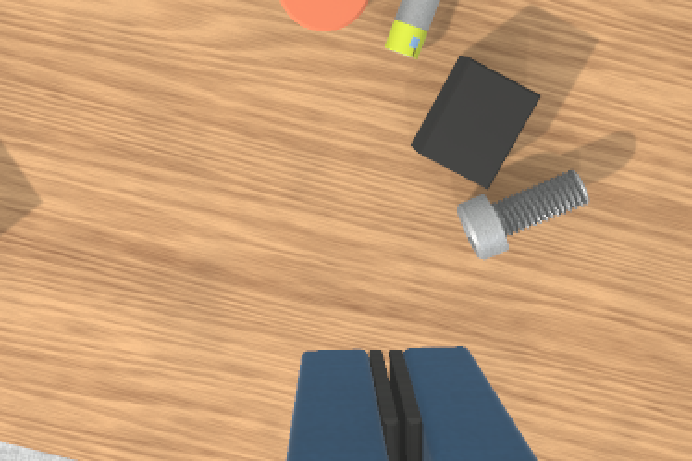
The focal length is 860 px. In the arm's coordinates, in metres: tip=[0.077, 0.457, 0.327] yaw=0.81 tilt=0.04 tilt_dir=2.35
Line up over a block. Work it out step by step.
Block: pixel (474, 121)
Spot straight below the gripper: (324, 143)
Gap right in the image ≈ 0.059 m
Gap up in the image ≈ 0.011 m
Image right, in the arm's axes = (cos(yaw), sin(yaw)) = (cos(0.81), sin(0.81)) = (0.689, 0.724)
Image up, in the arm's axes = (-sin(yaw), cos(yaw)) = (-0.724, 0.689)
Move = gap right × image right + gap up × image up = 0.059 × (0.689, 0.724) + 0.011 × (-0.724, 0.689) = (0.033, 0.050) m
New position = tip + move = (0.077, 0.457) + (0.033, 0.050) = (0.110, 0.507) m
Length of the move = √(0.033² + 0.050²) = 0.060 m
Already lined up (within 0.02 m)? 0.060 ≥ 0.02, so no
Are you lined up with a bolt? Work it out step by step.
Bolt: pixel (519, 211)
Spot straight below the gripper: (324, 143)
Gap right in the image ≈ 0.077 m
Gap up in the image ≈ -0.027 m
Image right, in the arm's axes = (cos(yaw), sin(yaw)) = (cos(0.81), sin(0.81)) = (0.689, 0.724)
Image up, in the arm's axes = (-sin(yaw), cos(yaw)) = (-0.724, 0.689)
Move = gap right × image right + gap up × image up = 0.077 × (0.689, 0.724) + (-0.027) × (-0.724, 0.689) = (0.073, 0.037) m
New position = tip + move = (0.077, 0.457) + (0.073, 0.037) = (0.150, 0.494) m
Length of the move = √(0.073² + 0.037²) = 0.082 m
Lined up (within 0.02 m)? 0.082 ≥ 0.02, so no
